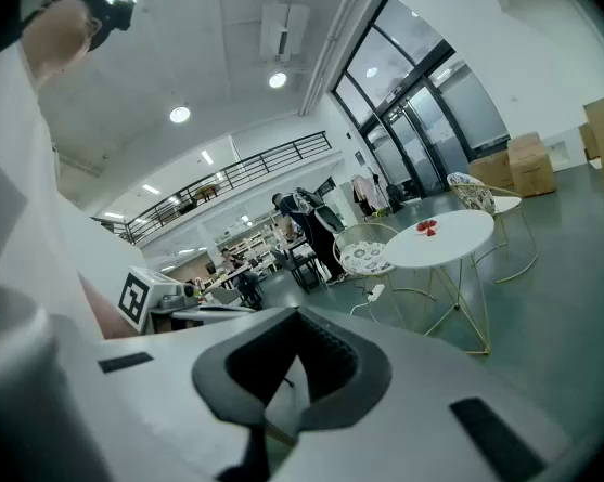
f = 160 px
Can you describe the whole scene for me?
This is a bright, high-ceilinged indoor space with white walls, a mezzanine with a black railing and tall dark-framed glass doors. A round white table with something red on it stands beside patterned chairs with gold wire legs, and cardboard boxes are stacked near the wall. Further back, a person is standing near a cluttered work area with desks and chairs.
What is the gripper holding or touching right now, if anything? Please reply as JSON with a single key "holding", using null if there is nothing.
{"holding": null}
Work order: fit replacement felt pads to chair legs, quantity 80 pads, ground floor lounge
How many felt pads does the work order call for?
80 pads
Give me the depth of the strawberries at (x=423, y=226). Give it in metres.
Its depth is about 0.67m.
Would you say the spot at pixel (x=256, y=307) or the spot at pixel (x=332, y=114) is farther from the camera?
The more distant is the spot at pixel (x=332, y=114).
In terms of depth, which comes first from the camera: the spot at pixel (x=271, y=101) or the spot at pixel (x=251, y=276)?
The closer one is the spot at pixel (x=251, y=276).
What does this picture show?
It shows a wide-angle, tilted view over a gripper's black fingers into an open office-like room with a round white table, chairs and a person in the background.
